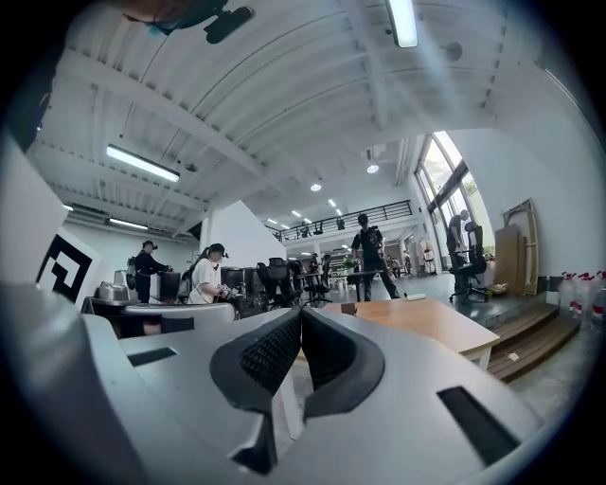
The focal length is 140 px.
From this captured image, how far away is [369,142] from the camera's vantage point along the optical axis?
1.55m

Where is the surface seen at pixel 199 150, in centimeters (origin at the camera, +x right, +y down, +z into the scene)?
(-150.4, -128.3, 157.8)

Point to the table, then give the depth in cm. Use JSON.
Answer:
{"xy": [426, 323], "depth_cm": 55.8}

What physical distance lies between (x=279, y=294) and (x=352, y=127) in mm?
2802

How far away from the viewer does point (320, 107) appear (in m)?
1.29

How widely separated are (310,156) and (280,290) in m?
2.20

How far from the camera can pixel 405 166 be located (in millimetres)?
4631

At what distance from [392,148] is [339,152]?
15.013ft

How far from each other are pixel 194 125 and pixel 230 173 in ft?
3.58

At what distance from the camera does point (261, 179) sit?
7.316ft

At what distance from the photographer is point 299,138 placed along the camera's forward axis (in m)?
1.72

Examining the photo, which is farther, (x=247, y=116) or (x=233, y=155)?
(x=233, y=155)

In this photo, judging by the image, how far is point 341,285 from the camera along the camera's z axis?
4955mm

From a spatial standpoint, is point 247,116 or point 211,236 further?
point 211,236

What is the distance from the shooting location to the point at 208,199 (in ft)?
9.37

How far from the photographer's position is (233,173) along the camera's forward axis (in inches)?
87.30

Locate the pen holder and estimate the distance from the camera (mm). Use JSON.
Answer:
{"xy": [347, 309], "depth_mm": 761}

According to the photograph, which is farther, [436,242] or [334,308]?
[436,242]

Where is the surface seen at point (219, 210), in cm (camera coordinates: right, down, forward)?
(-193.1, -65.2, 294.0)
